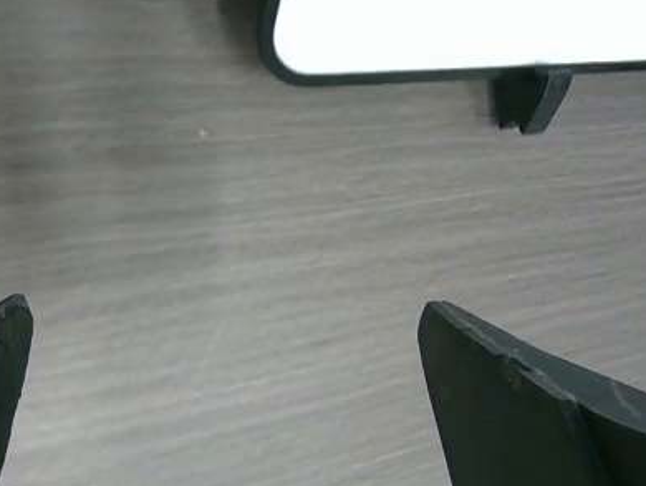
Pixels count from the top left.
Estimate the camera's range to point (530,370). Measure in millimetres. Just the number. 103
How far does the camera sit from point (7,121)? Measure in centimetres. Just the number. 21.2
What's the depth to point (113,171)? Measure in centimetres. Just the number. 23.2
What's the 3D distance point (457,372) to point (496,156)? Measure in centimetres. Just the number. 21.1
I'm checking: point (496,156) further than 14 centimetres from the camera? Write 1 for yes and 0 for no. 1
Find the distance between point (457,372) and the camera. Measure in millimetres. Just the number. 130
